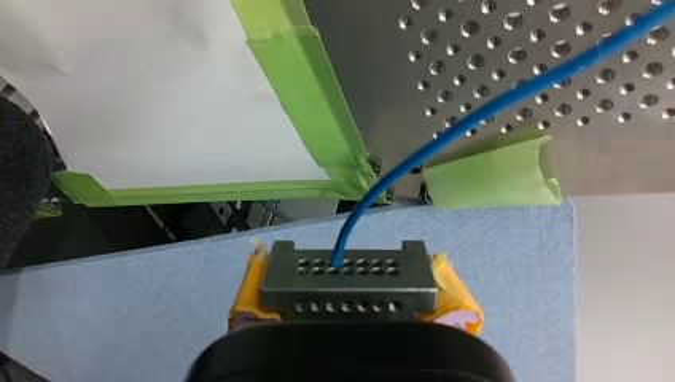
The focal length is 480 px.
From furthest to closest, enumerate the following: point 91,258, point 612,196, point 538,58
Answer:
point 91,258
point 612,196
point 538,58

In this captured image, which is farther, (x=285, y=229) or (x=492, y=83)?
(x=285, y=229)

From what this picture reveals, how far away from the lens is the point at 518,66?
9.75 inches

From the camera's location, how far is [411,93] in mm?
277

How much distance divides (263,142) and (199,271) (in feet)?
0.497

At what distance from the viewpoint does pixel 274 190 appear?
1.305 feet

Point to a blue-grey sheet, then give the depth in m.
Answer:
[120, 311], 0.482 m

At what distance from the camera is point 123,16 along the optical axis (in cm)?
29.0

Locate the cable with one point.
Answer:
(444, 132)

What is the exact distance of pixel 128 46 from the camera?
1.019 feet

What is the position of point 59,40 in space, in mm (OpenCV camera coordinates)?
(-192, -113, 330)

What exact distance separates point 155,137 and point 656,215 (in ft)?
1.241

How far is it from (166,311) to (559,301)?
368 mm

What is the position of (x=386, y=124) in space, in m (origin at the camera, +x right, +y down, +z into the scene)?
(0.029, -0.050, 0.303)

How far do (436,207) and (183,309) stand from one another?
271 millimetres

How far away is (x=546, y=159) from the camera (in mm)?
298

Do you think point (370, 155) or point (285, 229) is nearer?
point (370, 155)

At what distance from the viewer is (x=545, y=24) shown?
0.227m

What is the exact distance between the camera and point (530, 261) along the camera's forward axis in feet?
1.281
